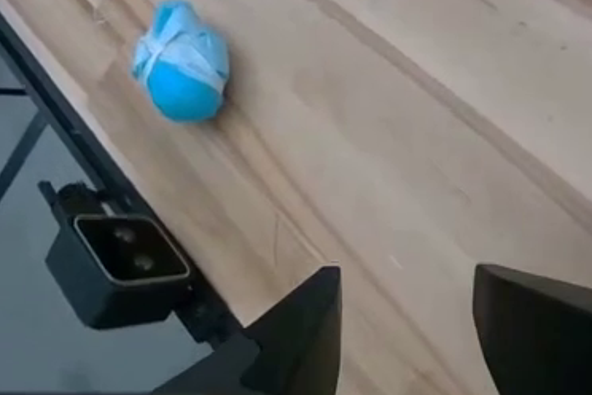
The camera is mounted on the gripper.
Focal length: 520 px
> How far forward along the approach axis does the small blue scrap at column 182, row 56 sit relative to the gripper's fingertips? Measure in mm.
Roughly 143 millimeters ahead of the tips.
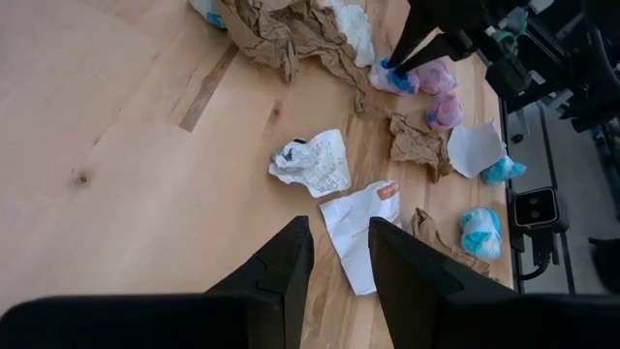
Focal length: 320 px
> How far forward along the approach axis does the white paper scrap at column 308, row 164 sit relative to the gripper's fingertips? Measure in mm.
Roughly 136 millimeters ahead of the tips.
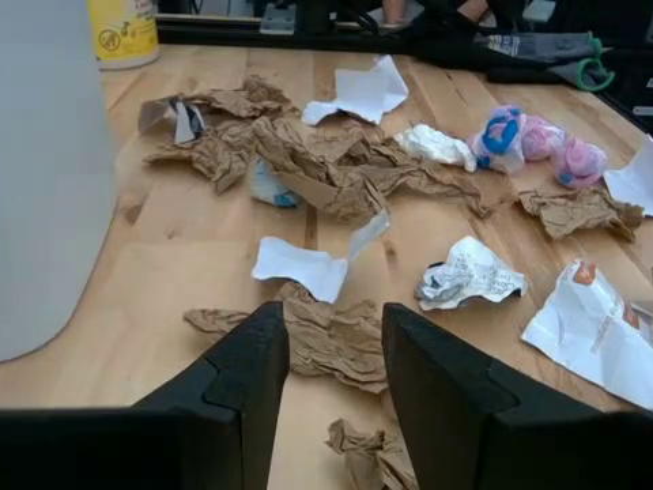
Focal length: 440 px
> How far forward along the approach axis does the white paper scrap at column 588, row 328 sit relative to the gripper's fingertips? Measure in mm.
Roughly 118 millimeters ahead of the tips.
